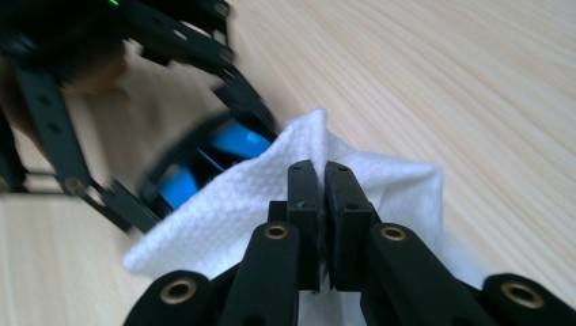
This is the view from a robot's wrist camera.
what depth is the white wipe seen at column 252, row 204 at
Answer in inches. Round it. About 4 inches
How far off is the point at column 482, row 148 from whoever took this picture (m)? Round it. About 0.16 meters
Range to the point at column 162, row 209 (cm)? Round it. About 13 centimeters
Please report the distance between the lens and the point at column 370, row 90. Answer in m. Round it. About 0.19 meters
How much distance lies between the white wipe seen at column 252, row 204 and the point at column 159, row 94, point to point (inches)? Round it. About 6 inches
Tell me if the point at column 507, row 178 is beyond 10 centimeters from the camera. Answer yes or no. Yes
